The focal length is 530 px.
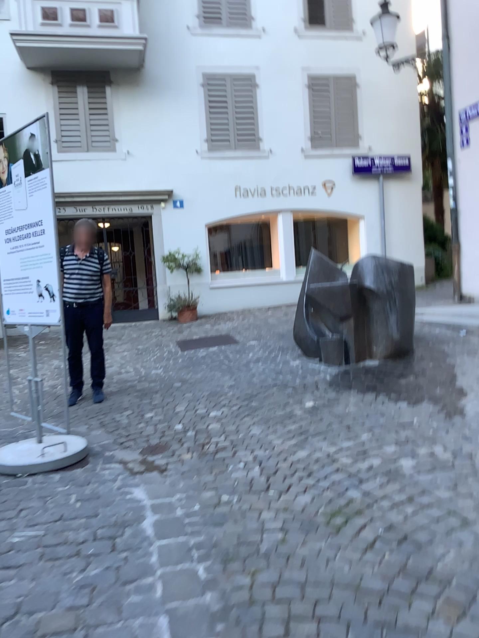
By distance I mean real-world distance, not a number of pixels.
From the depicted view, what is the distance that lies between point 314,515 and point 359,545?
0.32m

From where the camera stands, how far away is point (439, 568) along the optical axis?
2055 mm

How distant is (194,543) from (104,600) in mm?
505

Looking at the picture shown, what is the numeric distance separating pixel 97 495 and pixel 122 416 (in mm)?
1605

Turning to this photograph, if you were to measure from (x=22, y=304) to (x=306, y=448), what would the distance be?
7.31ft

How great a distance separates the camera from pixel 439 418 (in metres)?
3.64

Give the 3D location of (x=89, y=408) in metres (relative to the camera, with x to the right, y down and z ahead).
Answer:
(-1.36, 0.89, 4.85)

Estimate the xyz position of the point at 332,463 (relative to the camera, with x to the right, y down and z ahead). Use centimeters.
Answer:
(55, 90, 312)

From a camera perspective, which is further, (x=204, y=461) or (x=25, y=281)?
(x=25, y=281)

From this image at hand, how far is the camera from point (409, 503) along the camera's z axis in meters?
2.59

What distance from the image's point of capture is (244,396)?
4680mm

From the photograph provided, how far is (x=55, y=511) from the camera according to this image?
9.25 feet

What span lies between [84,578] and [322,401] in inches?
99.2

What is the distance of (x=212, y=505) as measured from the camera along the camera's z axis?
2775mm

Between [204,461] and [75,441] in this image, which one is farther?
[75,441]

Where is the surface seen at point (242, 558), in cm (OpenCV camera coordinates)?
(2, 105, 226)

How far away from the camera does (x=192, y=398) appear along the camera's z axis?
483 centimetres

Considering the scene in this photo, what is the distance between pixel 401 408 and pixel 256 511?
5.56ft

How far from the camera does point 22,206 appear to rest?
3.73 metres

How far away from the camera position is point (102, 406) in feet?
16.1
